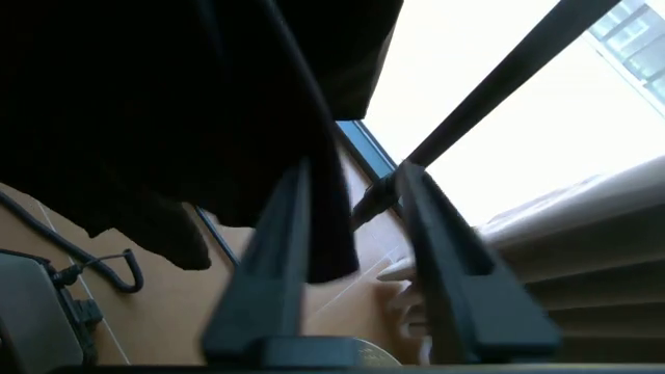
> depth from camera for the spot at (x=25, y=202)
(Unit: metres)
0.973 m
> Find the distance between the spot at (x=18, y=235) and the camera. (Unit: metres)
0.947 m
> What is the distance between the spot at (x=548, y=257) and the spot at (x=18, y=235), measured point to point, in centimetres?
136.8 cm
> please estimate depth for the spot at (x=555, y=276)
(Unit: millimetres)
673 mm
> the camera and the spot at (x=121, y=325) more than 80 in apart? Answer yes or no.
no
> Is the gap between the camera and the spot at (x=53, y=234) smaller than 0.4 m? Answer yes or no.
no
